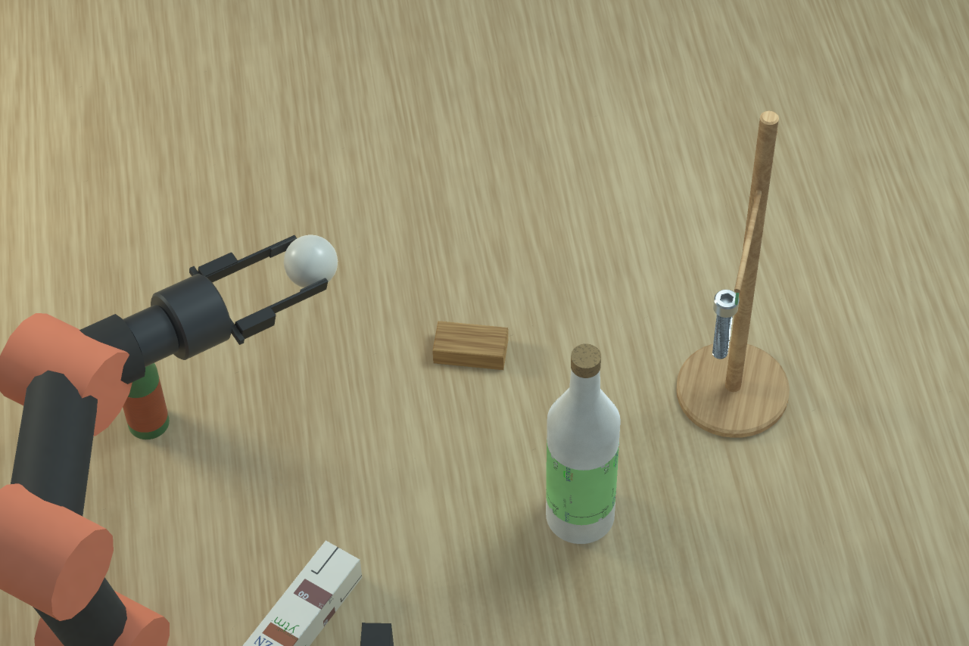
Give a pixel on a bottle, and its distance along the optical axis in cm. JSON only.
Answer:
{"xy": [582, 454], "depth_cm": 216.8}

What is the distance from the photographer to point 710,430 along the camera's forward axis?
2.390 m

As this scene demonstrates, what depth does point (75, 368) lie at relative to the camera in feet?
6.721

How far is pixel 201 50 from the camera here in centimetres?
276.7

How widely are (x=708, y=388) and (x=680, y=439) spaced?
7.0 centimetres

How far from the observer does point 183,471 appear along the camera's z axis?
93.63 inches

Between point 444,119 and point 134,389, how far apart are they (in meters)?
0.594

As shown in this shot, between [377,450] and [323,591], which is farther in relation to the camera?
[377,450]

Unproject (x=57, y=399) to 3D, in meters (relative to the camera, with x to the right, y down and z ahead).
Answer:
(-0.410, 0.073, 2.026)

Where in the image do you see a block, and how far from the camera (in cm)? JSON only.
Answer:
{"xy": [470, 345], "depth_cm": 244.2}

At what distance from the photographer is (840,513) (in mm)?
2331

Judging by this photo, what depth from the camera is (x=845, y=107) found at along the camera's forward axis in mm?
2688

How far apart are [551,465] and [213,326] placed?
1.261 ft

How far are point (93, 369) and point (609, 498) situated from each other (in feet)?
1.883

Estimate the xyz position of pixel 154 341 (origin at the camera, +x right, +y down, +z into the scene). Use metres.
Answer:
(-0.331, 0.019, 2.114)

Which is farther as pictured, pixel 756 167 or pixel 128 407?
pixel 128 407

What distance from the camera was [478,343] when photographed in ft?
8.017

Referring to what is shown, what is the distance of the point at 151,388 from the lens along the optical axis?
233.7 centimetres

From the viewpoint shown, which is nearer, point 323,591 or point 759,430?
point 323,591
